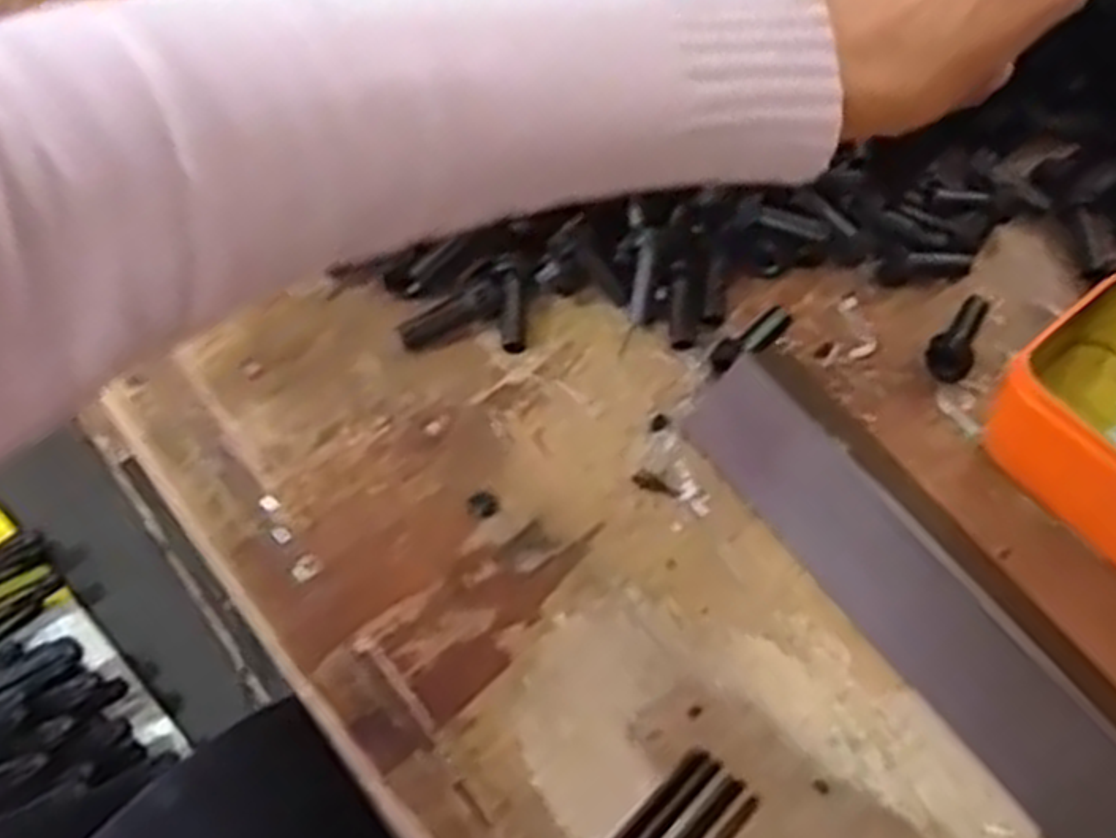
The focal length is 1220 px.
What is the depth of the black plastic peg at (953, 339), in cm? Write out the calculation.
Opposite edges: (969, 295), (944, 384)
Real size ≈ 3.6 cm
Size in pixels = √((969 - 944)² + (384 - 295)²) = 92 px
Distance from the camera = focal length × real size / size in pixels = 1220 × 3.6 / 92 = 47.7 cm
